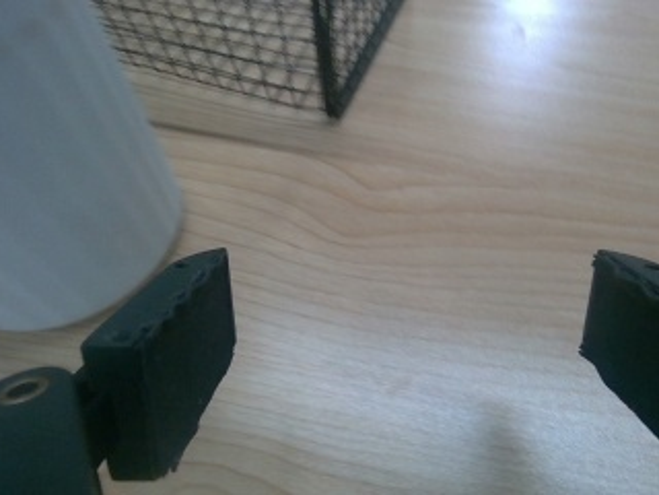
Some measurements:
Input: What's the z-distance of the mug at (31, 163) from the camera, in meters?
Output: 0.107 meters
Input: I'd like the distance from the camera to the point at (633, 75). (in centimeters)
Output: 21.0 centimeters
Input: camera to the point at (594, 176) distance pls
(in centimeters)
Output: 17.5 centimeters
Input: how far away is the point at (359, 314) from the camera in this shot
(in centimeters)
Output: 14.9 centimeters
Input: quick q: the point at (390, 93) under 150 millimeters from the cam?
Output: Nope
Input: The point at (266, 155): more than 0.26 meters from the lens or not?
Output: Nope
